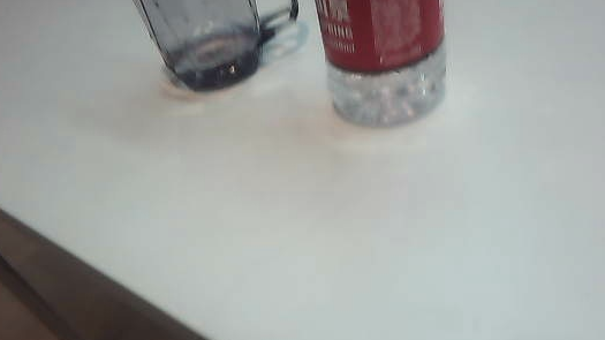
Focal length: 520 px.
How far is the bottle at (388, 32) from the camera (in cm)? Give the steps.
True size ~ 5.9 cm
Edges: (322, 34), (443, 31)
Size in pixels = sqrt((443 - 322)**2 + (34 - 31)**2) = 121 px
Depth = focal length * true size / size in pixels = 520 * 5.9 / 121 = 25.4 cm
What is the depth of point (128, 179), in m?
0.31
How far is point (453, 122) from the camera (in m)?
0.28
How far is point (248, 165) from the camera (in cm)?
29.0
